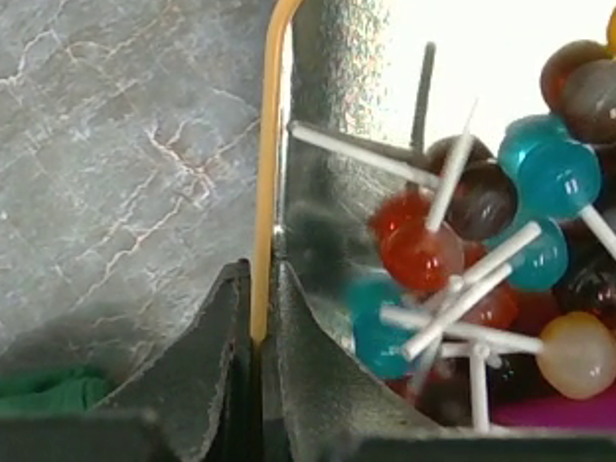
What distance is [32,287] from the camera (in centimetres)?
21.0

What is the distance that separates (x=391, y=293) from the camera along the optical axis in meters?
0.168

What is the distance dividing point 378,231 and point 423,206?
0.037 ft

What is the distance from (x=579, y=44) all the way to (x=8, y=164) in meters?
0.139

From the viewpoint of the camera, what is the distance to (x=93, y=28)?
17.8 centimetres

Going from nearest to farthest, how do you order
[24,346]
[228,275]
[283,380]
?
[283,380] → [228,275] → [24,346]

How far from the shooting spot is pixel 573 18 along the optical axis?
0.146 meters

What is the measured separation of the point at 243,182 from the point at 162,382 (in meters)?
0.102

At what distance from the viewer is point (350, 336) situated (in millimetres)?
173

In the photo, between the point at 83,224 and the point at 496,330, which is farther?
the point at 83,224

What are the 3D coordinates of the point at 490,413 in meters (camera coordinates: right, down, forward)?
(0.040, 0.040, 0.174)

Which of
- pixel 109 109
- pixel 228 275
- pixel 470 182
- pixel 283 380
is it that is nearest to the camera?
pixel 283 380

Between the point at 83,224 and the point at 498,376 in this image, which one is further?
the point at 83,224

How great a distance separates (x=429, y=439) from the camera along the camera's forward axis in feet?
0.113

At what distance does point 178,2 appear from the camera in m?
0.172

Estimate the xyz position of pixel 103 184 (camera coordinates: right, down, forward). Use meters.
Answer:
(-0.052, -0.012, 0.194)

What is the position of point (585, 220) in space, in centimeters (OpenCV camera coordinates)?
(5.3, -0.2, 15.1)

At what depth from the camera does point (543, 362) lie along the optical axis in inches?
6.45

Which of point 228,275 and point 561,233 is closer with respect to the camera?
point 228,275

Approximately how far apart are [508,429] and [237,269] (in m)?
0.070

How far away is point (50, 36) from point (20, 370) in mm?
99

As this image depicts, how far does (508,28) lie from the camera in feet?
0.490

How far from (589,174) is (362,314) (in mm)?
55
